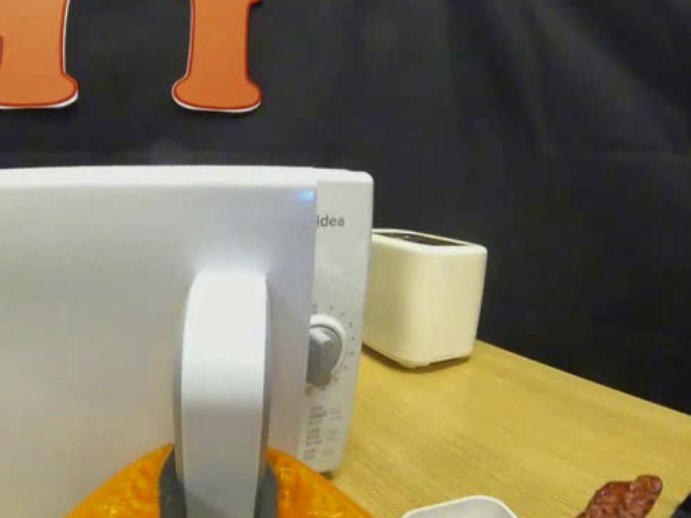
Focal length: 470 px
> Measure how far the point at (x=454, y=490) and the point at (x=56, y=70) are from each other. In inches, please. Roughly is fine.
31 inches.
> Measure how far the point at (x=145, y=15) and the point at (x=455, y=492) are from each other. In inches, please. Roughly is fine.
32 inches.
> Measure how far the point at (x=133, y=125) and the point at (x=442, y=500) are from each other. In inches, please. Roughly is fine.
27 inches.
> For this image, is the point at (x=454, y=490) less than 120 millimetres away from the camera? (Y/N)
N.
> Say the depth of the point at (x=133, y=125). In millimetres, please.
634 millimetres.
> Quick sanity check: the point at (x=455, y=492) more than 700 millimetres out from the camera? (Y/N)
N.
